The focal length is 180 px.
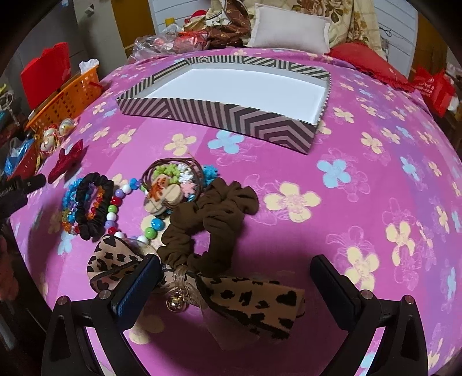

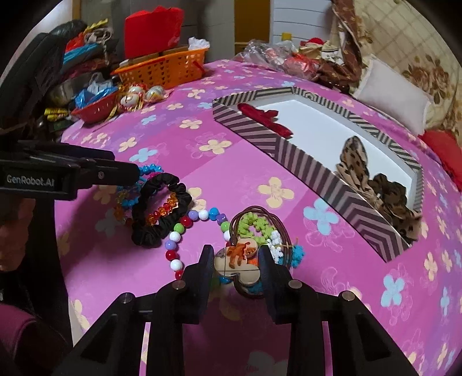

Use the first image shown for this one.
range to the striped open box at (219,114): 17.2 cm
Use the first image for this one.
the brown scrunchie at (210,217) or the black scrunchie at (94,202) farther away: the black scrunchie
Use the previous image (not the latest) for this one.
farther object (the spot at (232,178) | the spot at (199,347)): the spot at (232,178)
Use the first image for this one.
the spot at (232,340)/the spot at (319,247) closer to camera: the spot at (232,340)
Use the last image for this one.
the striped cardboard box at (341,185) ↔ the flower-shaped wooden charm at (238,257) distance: 11.2 cm
